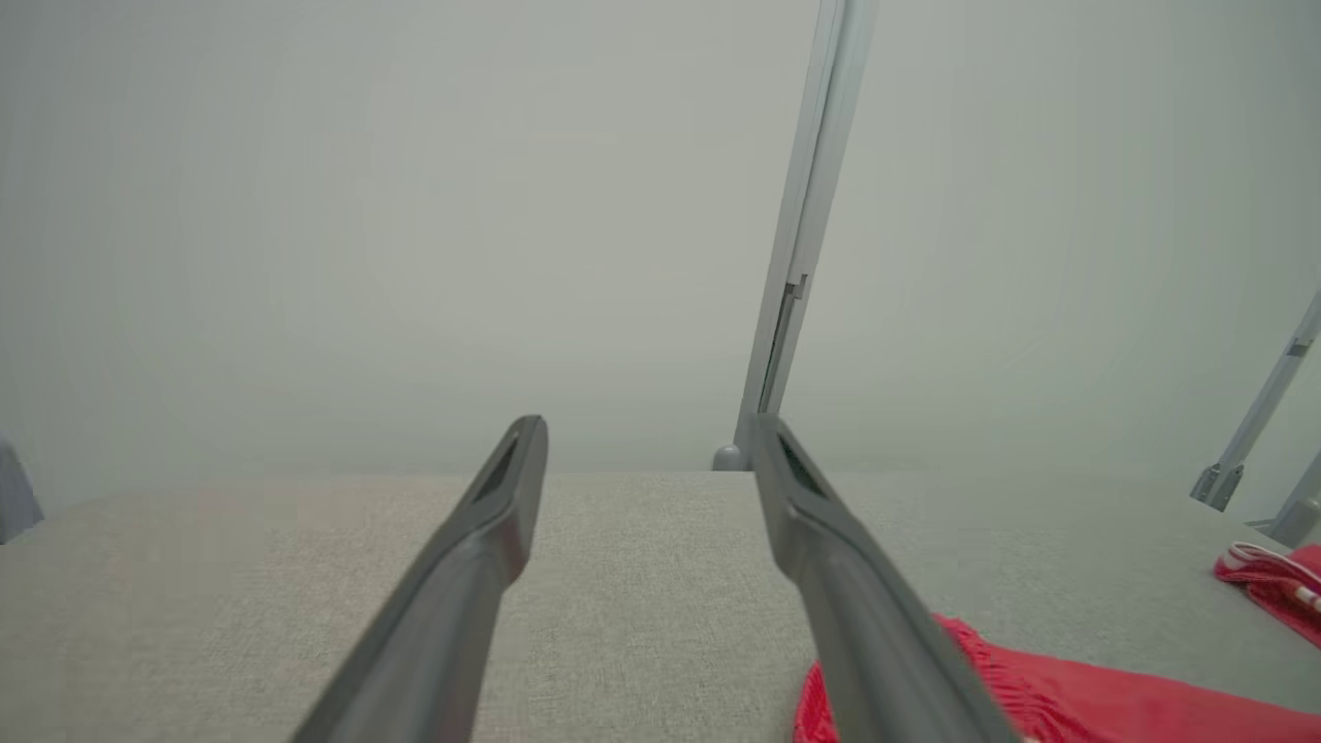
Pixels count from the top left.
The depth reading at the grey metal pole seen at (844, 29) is 57 centimeters.
